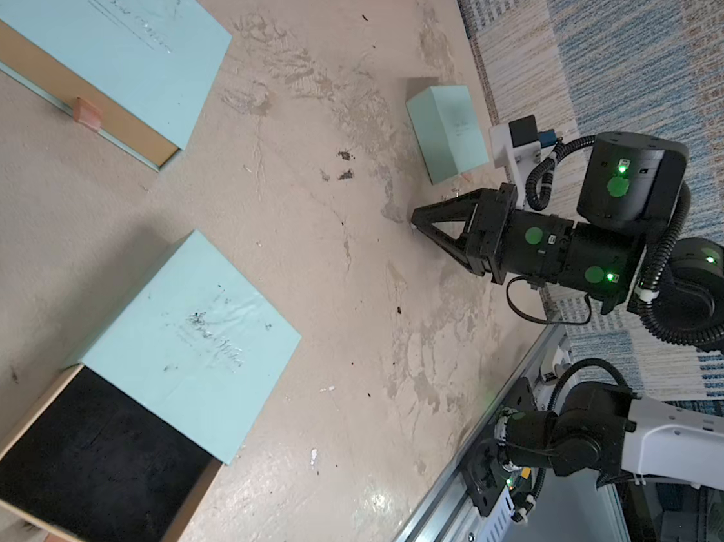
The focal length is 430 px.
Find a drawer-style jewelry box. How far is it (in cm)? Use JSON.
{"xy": [202, 338], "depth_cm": 23.3}
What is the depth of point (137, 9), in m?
0.225
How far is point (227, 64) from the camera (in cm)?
30.3
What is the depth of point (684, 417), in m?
0.424
